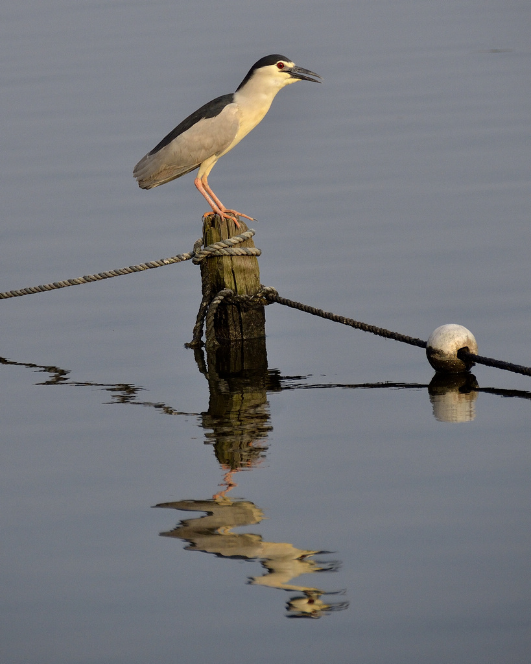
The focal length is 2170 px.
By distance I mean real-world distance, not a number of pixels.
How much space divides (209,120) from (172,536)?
6684mm

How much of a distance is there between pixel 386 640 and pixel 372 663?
0.23 meters

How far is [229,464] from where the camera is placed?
10680 millimetres

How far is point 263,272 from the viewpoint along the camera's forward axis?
17.7 metres

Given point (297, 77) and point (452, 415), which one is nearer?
point (452, 415)

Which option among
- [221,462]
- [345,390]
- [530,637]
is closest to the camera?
[530,637]

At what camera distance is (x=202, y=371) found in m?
14.1

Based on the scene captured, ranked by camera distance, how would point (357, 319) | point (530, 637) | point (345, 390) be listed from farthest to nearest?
point (357, 319) → point (345, 390) → point (530, 637)

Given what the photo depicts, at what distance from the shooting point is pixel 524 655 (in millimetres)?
7492

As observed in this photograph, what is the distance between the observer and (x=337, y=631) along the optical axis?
789 cm

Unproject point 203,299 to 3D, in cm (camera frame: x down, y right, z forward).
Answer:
(-22, -43, 1498)

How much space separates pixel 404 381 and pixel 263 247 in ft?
19.3

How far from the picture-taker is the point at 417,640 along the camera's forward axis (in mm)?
7715

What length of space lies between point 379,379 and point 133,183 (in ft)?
34.7

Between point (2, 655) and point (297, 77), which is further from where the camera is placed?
point (297, 77)

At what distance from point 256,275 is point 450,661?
7.39m

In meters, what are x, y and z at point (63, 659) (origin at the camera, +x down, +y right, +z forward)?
(1.17, -0.73, 7.79)

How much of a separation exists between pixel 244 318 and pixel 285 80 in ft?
6.78

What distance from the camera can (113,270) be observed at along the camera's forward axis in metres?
16.5

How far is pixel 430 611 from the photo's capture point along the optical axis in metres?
8.00

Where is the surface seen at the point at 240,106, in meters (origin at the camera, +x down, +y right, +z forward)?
(-1.64, -0.18, 15.77)

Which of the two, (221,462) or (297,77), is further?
(297,77)

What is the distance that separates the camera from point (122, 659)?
25.3 ft
